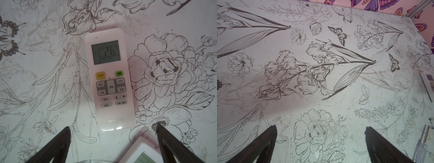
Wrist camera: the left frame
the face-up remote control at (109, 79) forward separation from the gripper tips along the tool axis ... 0.06 m
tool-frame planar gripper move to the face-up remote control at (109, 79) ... left by 0.00 m, up by 0.03 m
